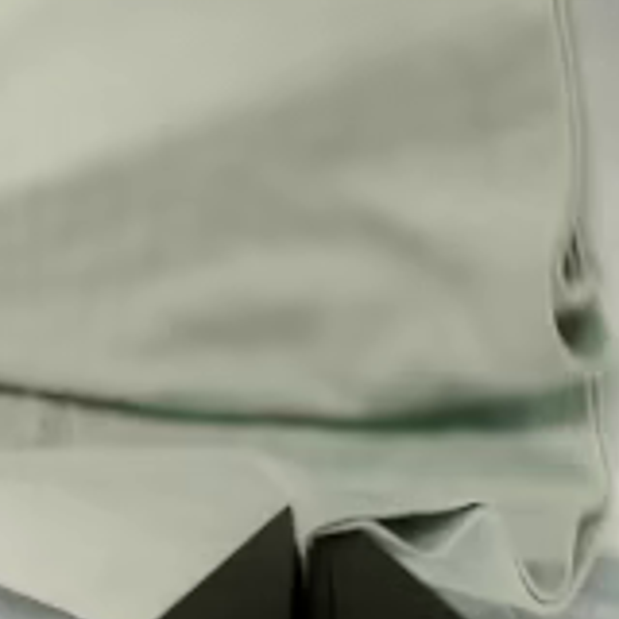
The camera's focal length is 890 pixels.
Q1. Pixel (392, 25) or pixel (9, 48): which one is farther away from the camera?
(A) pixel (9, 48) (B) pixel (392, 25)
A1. (A)

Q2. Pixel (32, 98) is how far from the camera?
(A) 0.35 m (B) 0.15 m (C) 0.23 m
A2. (A)

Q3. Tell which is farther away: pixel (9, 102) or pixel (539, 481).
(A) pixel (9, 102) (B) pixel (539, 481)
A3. (A)

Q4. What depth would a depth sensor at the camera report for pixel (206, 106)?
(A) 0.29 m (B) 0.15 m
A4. (A)

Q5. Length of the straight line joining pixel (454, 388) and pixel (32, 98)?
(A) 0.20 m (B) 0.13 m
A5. (A)

